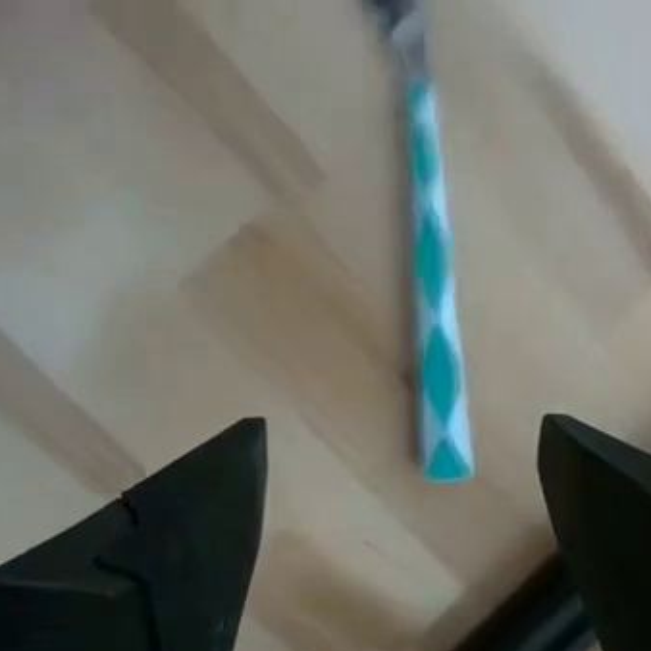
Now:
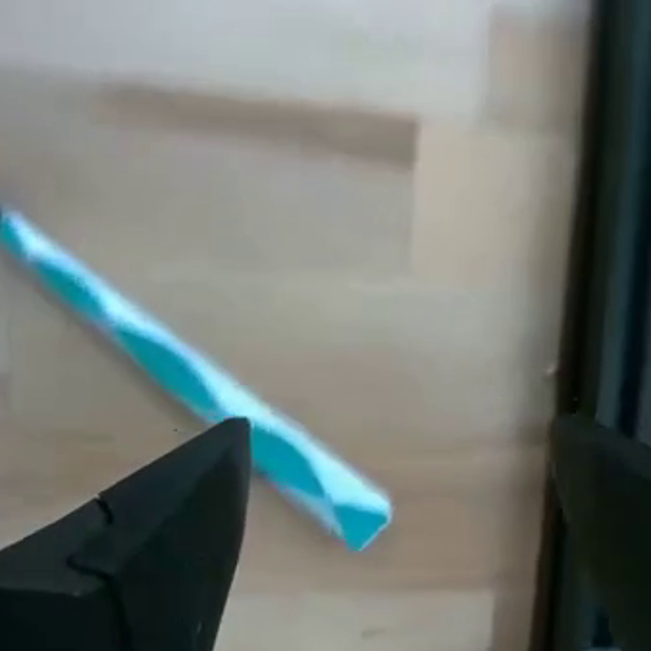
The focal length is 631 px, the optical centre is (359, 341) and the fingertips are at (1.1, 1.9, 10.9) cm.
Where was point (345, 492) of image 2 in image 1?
[456, 433]
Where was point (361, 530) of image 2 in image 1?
[442, 469]
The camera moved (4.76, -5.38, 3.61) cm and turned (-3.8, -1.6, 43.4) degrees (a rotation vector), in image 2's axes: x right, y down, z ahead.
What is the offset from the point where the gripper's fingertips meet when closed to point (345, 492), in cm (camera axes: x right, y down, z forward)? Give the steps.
Same point in image 1: (456, 433)
Lens distortion: small
Corrected for the turn = (456, 433) rotated by (3.8, 1.6, -43.4) degrees = (494, 297)
Disparity in y = 297 - 492 = -195 px
Pixels from centre = 297 - 341 = -44 px
Depth = (focal length * move down - pixels from centre * move ahead) / disparity = (631 * (-5.38) - (-44) * 3.61) / (-195) = (-3394.78 - (-158.84)) / (-195) = -3235.94 / (-195) = 16.6 cm
Right of the camera = (x - centre x) * depth / focal length = (345 - 359) * 16.6 / 631 = -0.4 cm
Down from the camera = (y - centre y) * depth / focal length = (492 - 341) * 16.6 / 631 = 4.0 cm
From the fingertips = (right, down, depth) - fingertips = (-0.4, 4.0, 16.6) - (1.1, 1.9, 10.9) = (-1.5, 2.1, 5.7) cm
If I closed now, would that point be between the fingertips? no
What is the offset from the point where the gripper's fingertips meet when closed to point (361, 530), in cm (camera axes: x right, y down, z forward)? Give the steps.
Same point in image 1: (442, 469)
Lens distortion: small
Corrected for the turn = (442, 469) rotated by (3.8, 1.6, -43.4) degrees = (508, 333)
Disparity in y = 333 - 530 = -197 px
Pixels from centre = 333 - 341 = -8 px
Depth = (focal length * move down - pixels from centre * move ahead) / disparity = (631 * (-5.38) - (-8) * 3.61) / (-197) = (-3394.78 - (-28.88)) / (-197) = -3365.9 / (-197) = 17.1 cm
Right of the camera = (x - centre x) * depth / focal length = (361 - 359) * 17.1 / 631 = 0.1 cm
Down from the camera = (y - centre y) * depth / focal length = (530 - 341) * 17.1 / 631 = 5.1 cm
From the fingertips = (right, down, depth) - fingertips = (0.1, 5.1, 17.1) - (1.1, 1.9, 10.9) = (-1.0, 3.2, 6.2) cm
If I closed now, would that point be between the fingertips? no
